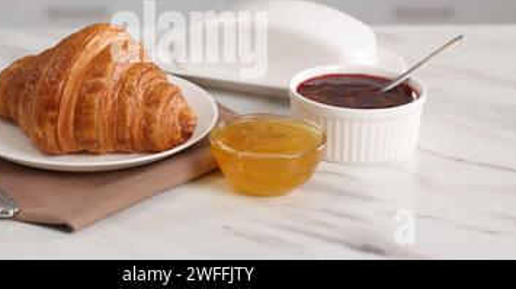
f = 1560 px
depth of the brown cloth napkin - 102.8cm
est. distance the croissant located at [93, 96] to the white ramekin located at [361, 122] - 18.6cm
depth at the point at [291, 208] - 102.0cm
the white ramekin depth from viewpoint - 107.7cm
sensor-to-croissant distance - 105.4cm
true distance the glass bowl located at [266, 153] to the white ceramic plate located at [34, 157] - 15.7cm
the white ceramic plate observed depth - 105.2cm
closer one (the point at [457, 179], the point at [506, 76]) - The point at [457, 179]
